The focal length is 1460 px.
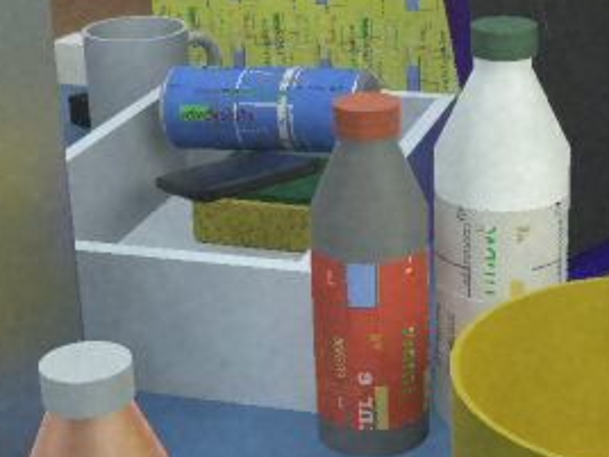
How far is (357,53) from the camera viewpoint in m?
1.10

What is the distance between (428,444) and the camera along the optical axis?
682 millimetres

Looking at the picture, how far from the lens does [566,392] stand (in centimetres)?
63.1

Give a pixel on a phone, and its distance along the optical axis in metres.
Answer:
(237, 176), 0.804 metres

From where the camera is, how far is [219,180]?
803 millimetres

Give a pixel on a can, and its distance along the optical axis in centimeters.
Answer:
(255,105), 90.3 centimeters

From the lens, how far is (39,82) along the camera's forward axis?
55.9 centimetres

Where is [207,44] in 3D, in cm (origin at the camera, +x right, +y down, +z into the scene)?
(-7.2, -13.8, 109.8)

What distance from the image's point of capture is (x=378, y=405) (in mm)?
662

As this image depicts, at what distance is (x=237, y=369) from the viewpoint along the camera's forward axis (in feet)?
2.37

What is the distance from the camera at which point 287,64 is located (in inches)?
44.31
